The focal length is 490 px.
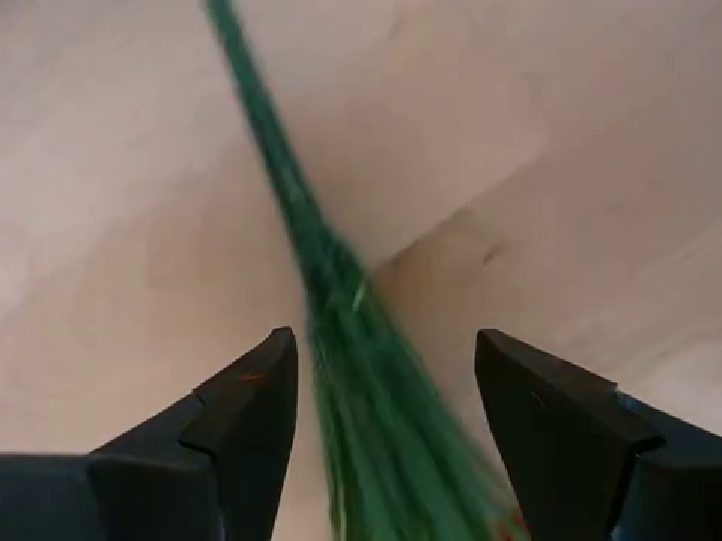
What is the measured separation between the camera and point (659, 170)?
132 millimetres

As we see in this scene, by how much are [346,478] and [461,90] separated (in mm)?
110

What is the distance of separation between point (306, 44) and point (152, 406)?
10.2 cm

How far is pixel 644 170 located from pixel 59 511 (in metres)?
0.145

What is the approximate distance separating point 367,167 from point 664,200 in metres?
0.081

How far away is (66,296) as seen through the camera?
0.399 ft

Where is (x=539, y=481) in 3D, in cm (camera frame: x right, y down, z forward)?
(2.9, 3.5, 8.0)

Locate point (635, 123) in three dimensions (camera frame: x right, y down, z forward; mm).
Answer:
(71, -38, 129)

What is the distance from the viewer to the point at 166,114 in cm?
11.5

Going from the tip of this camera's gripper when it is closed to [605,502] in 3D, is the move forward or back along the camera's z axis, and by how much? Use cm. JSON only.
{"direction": "back", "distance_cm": 4.5}

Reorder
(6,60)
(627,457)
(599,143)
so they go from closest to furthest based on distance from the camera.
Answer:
(627,457)
(6,60)
(599,143)

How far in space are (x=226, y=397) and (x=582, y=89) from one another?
113 mm

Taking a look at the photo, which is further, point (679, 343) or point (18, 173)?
point (679, 343)

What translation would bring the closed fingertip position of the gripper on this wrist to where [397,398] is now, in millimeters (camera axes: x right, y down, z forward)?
(4, 16, 26)

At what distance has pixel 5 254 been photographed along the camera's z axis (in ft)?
0.387

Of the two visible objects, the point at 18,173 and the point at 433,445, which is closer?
the point at 18,173

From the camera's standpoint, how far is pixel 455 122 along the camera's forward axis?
0.123m

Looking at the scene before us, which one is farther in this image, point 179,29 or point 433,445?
point 433,445

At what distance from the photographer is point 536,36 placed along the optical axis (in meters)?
0.121

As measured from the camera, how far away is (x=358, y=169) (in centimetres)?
12.3

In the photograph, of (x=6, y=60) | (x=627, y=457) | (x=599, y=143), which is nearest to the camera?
(x=627, y=457)

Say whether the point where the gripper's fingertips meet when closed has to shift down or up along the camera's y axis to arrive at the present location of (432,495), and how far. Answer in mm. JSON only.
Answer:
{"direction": "down", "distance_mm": 46}

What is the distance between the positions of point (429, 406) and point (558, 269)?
0.052 meters

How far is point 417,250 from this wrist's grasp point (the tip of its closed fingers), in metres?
0.033

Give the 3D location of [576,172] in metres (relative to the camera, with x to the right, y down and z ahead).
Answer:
(0.056, -0.026, 0.130)

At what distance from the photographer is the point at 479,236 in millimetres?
130

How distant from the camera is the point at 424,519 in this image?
144 mm
